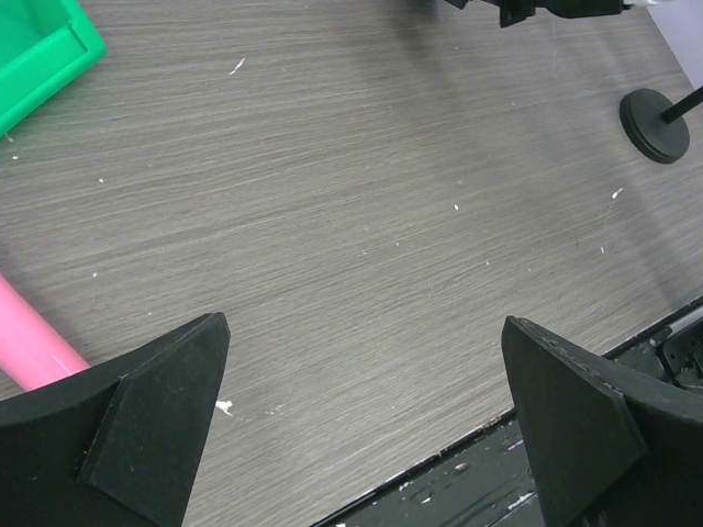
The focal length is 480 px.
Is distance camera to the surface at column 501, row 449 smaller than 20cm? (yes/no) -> no
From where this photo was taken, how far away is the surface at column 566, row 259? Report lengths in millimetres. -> 488mm
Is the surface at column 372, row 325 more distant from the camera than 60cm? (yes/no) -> no
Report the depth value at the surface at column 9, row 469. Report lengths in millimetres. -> 62mm
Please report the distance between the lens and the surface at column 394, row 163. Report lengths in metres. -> 0.452m
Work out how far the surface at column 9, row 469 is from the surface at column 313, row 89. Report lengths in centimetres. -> 42.9cm
